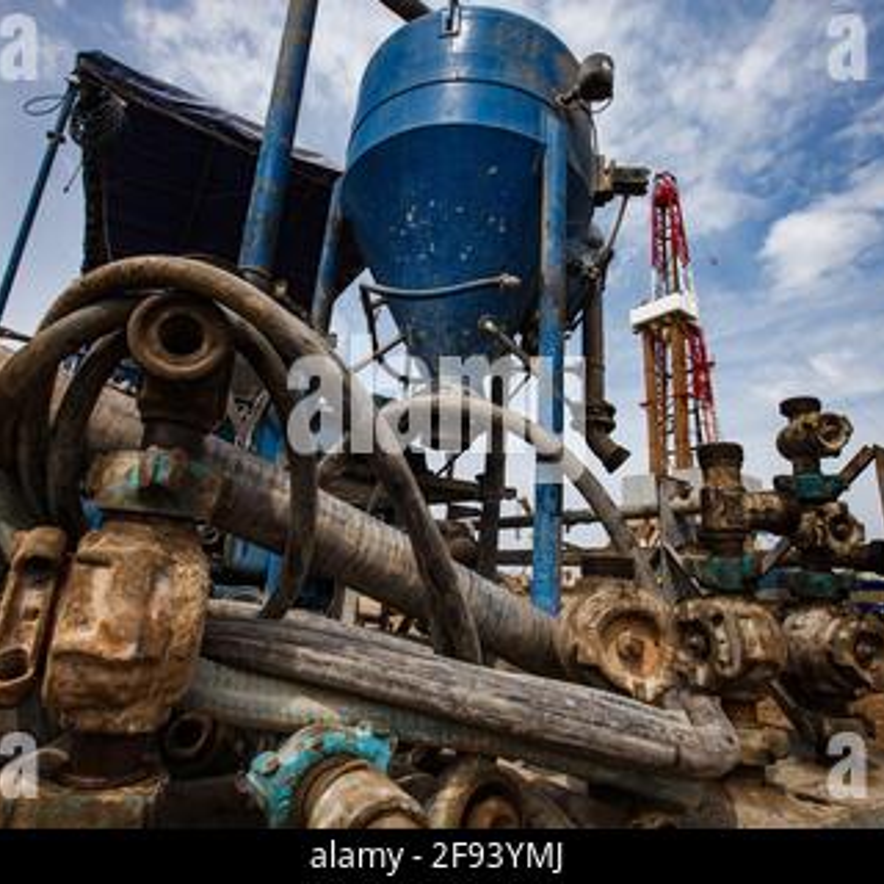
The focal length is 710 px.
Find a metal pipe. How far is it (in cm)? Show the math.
Location: (459, 725)
Opposite edges: (205, 653), (736, 752)
Apparent size = √((736 − 205)² + (752 − 653)²) = 540 px
Real size ≈ 122.8 cm
Depth = focal length × real size ÷ apparent size = 710 × 122.8 ÷ 540 = 161.5 cm
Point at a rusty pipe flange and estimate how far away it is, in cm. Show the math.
Location: (332, 783)
Opposite edges: (250, 772), (418, 805)
Apparent size = √((418 − 250)² + (805 − 772)²) = 171 px
Real size ≈ 31.5 cm
Depth = focal length × real size ÷ apparent size = 710 × 31.5 ÷ 171 = 130.8 cm
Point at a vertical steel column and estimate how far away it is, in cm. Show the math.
Location: (553, 366)
Opposite edges: (548, 609), (553, 111)
Apparent size = √((553 − 548)² + (609 − 111)²) = 498 px
Real size ≈ 331.0 cm
Depth = focal length × real size ÷ apparent size = 710 × 331.0 ÷ 498 = 471.9 cm
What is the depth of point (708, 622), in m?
2.566
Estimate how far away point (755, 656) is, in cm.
246.6
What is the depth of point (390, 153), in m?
5.281
